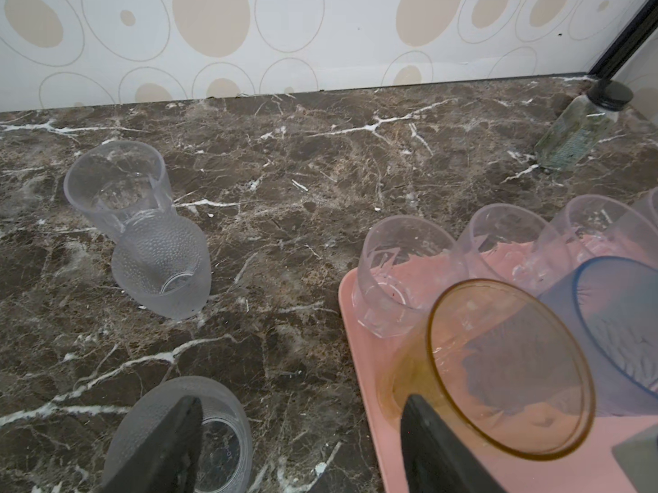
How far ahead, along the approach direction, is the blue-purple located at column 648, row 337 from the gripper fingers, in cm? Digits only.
8.6
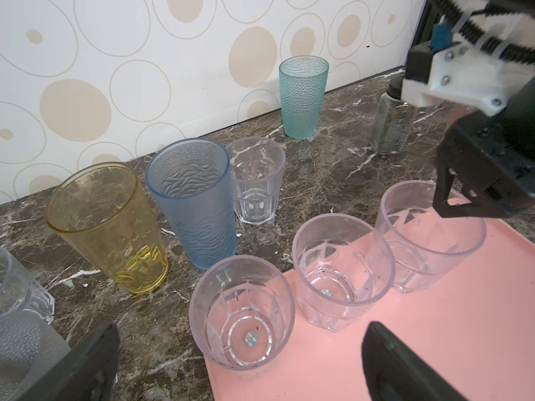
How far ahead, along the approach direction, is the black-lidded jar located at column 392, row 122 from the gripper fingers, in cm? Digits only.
32.9
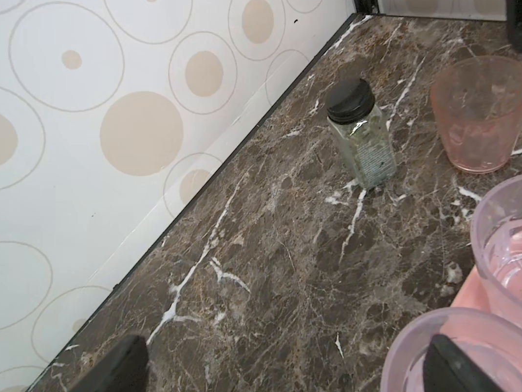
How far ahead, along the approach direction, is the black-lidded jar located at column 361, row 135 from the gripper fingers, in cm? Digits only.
21.3
